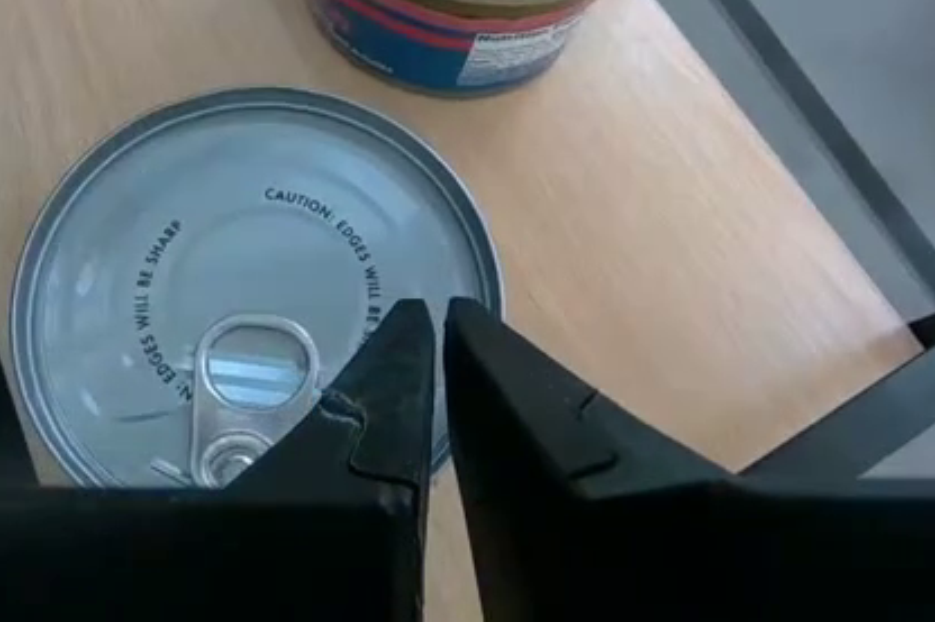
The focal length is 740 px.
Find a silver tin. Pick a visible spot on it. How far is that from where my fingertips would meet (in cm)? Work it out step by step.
Where the fingertips would meet: at (454, 338), depth ≈ 10.9 cm
Silver tin: at (261, 214), depth ≈ 13.5 cm
Forward = object depth − fingertip depth = 13.5 − 10.9 = 2.6 cm
Right of the fingertips ≈ -3.3 cm
Down from the fingertips ≈ -1.8 cm
Total distance = √(forward² + right² + down²) = √(2.6² + (-3.3)² + (-1.8)²) = 4.6 cm
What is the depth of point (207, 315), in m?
0.13
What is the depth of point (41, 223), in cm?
12.4
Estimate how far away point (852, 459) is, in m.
0.13
